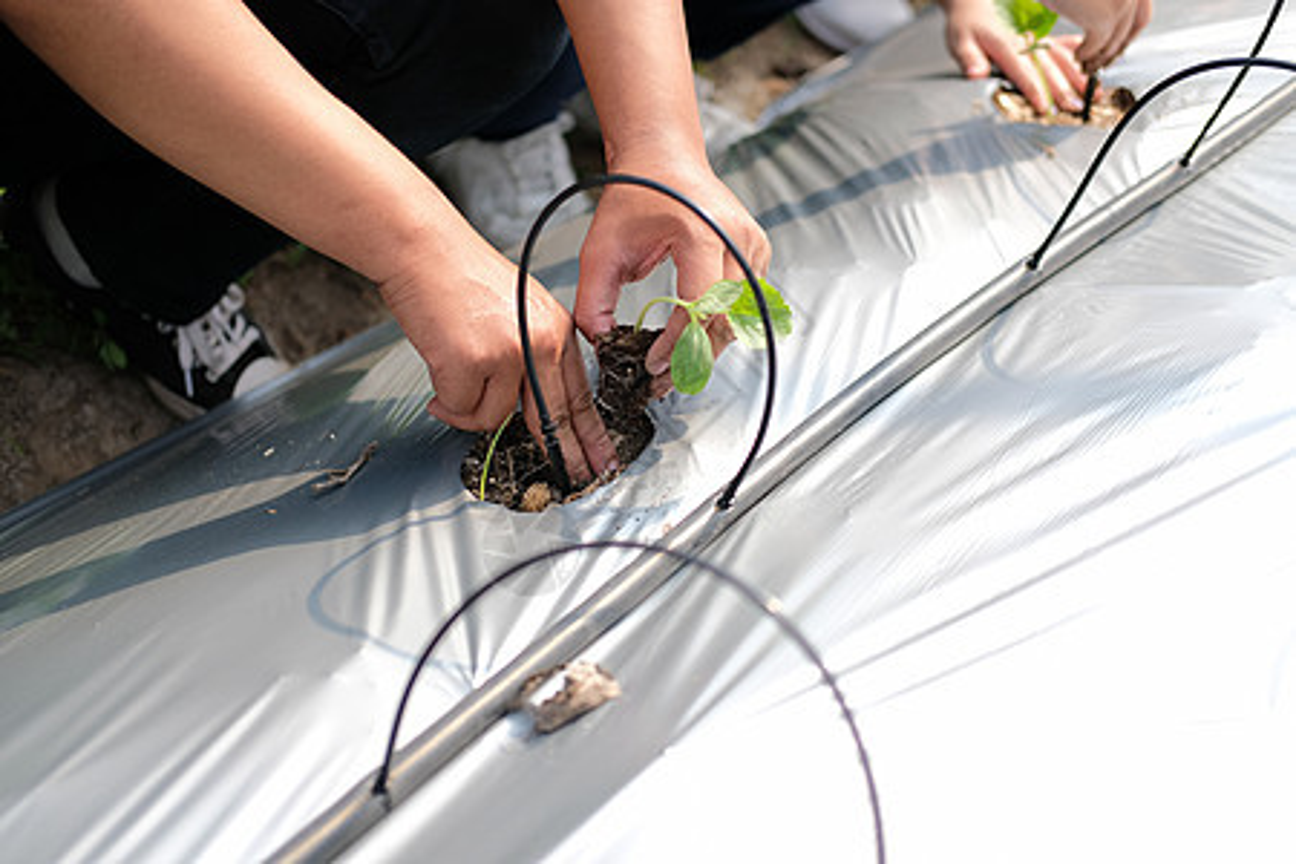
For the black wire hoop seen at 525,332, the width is 15.0 cm.
